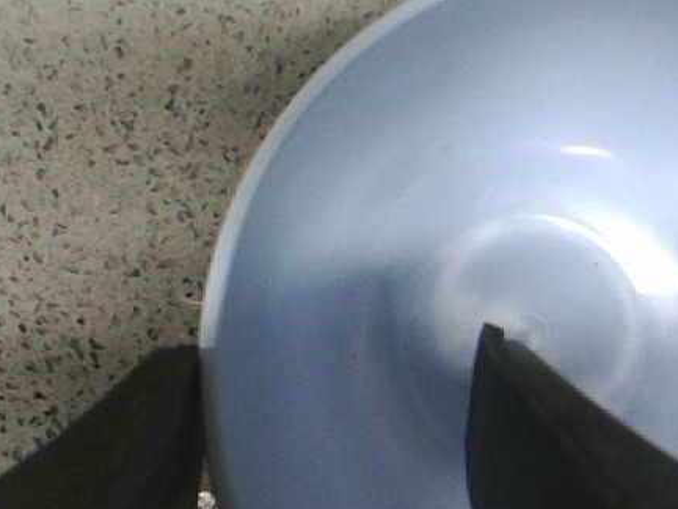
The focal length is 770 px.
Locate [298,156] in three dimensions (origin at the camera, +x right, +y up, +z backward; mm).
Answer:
(-7, 16, -127)

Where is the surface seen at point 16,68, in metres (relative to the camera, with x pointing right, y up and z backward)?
(-0.072, 0.042, -0.171)

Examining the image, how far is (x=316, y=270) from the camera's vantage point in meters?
0.15

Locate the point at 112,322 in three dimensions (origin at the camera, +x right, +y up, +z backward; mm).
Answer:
(-50, -15, -171)

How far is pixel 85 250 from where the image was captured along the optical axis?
0.560 feet

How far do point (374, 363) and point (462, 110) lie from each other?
0.05 meters

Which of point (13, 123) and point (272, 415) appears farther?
point (13, 123)

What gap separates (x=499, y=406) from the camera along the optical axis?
0.350ft

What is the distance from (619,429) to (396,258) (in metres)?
0.08

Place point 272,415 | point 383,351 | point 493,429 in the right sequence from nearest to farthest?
point 493,429 → point 272,415 → point 383,351

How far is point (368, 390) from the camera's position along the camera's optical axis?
159 millimetres

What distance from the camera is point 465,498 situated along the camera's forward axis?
0.520ft

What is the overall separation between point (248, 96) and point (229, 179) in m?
0.02

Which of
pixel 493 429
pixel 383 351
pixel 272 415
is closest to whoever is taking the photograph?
pixel 493 429

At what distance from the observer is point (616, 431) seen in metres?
0.09

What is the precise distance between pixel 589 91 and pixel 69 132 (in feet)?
0.37

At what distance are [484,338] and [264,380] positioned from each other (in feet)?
0.13

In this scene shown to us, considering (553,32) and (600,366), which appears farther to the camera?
(600,366)

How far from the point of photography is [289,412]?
5.51 inches

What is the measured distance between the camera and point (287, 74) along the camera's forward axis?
17.5 centimetres

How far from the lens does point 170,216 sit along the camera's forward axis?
17.2 centimetres

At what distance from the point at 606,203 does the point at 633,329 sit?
0.092 feet
